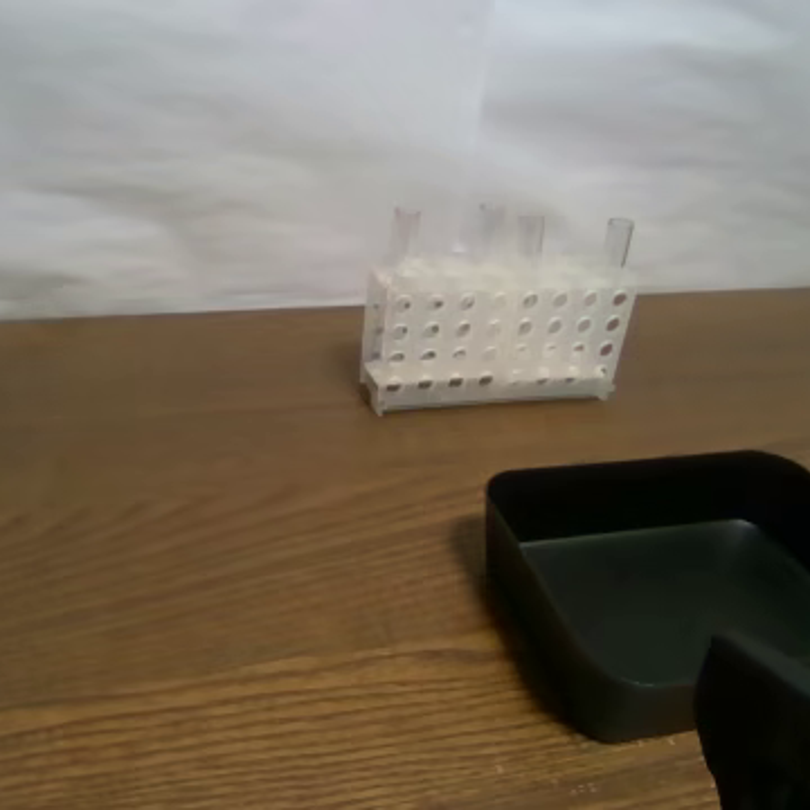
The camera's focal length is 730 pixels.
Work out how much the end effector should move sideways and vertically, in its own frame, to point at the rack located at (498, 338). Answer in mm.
You'd move 97 millimeters right and 102 millimeters down.

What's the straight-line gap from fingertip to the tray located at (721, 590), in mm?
Something like 329 millimeters.

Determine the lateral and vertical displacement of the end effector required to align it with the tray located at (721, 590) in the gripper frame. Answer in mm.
You'd move 184 millimeters right and 167 millimeters down.

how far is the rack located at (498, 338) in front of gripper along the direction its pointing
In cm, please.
39.0 centimeters forward.

